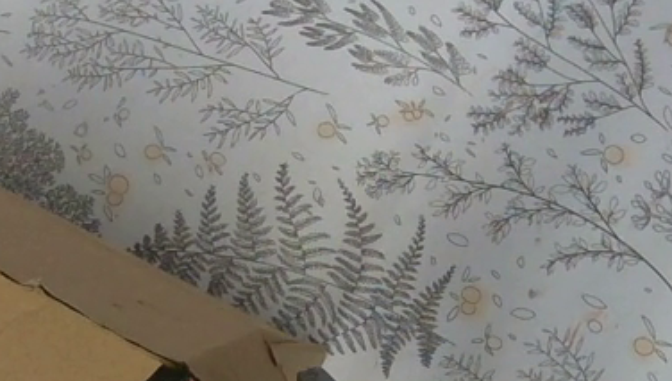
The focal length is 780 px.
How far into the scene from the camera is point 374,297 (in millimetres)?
368

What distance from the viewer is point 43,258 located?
0.20m

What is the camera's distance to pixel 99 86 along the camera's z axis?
404 millimetres

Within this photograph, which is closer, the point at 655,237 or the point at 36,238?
the point at 36,238

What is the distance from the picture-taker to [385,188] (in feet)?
1.25

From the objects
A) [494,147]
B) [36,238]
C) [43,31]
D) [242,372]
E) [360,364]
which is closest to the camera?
[242,372]

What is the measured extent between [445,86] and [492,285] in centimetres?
10.0

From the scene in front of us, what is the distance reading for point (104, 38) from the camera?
41.1cm

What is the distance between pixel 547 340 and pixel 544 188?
0.235ft

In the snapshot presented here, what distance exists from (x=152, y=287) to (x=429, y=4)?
25.2cm

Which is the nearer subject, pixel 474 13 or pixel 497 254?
pixel 497 254

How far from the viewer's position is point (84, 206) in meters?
0.39

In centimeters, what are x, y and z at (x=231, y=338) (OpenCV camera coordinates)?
(-2.5, 3.5, 18.0)

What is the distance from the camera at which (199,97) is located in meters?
0.40

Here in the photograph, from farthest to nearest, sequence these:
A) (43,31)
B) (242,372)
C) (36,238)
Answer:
(43,31), (36,238), (242,372)

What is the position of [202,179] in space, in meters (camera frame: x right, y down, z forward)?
(-0.068, -0.005, 0.388)

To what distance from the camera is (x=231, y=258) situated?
37.6 cm

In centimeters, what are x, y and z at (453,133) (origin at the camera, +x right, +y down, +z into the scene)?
(5.5, -2.6, 38.9)

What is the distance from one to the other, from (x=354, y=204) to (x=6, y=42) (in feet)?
0.69

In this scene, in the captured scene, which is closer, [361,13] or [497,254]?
[497,254]

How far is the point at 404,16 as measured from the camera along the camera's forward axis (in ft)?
1.33

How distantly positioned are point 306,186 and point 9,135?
6.33 inches

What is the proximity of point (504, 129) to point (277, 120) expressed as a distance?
0.11m
